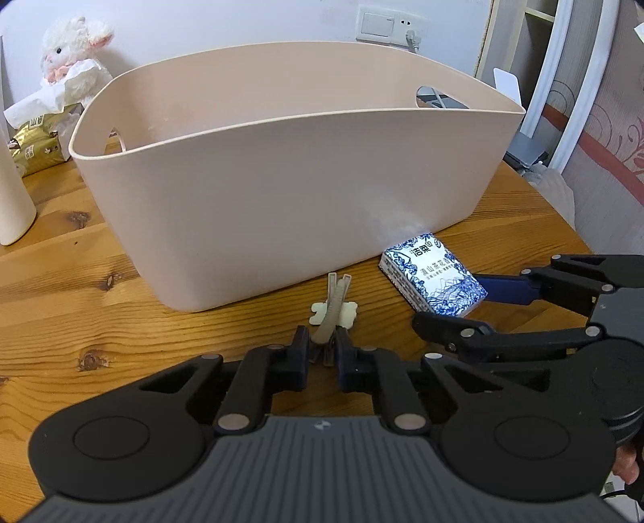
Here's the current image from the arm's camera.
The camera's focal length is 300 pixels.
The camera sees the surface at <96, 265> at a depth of 19 centimeters.
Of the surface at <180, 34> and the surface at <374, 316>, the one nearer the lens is the surface at <374, 316>.
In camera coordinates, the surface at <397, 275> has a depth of 19 centimeters.
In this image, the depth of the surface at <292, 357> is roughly 11 centimeters.
